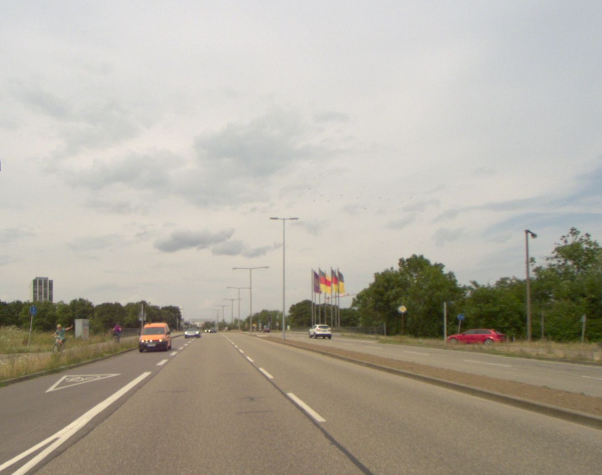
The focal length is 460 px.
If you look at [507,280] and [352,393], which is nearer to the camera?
[352,393]

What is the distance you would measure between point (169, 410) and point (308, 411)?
2.70 metres

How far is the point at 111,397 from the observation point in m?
9.68

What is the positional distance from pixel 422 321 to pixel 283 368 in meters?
41.5

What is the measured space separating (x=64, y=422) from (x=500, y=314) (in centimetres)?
4744

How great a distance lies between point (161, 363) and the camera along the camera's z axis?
1853 centimetres

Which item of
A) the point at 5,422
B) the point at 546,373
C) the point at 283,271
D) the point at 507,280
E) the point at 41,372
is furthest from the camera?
the point at 507,280

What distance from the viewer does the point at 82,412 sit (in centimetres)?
789

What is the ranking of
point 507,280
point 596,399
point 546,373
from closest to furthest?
point 596,399 → point 546,373 → point 507,280

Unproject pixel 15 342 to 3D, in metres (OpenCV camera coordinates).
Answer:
(-19.35, 6.77, 27.09)

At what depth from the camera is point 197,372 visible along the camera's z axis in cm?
1576

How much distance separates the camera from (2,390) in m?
11.0

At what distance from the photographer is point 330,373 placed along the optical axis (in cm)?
1497

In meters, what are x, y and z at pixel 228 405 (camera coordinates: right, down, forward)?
(-1.50, 3.45, 9.00)

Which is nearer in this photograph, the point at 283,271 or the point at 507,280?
the point at 283,271

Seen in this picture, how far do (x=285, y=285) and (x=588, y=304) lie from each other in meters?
26.3

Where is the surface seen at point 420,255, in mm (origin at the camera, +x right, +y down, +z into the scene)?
(13431, 2615, 60411)

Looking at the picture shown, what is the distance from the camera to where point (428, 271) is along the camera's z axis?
55.1 metres

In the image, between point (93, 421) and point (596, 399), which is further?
point (596, 399)

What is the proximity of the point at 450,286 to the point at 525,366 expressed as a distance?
116 feet

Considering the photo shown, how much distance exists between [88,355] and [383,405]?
51.4ft

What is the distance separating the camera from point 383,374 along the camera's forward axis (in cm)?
1401

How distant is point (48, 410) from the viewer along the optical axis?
26.7ft
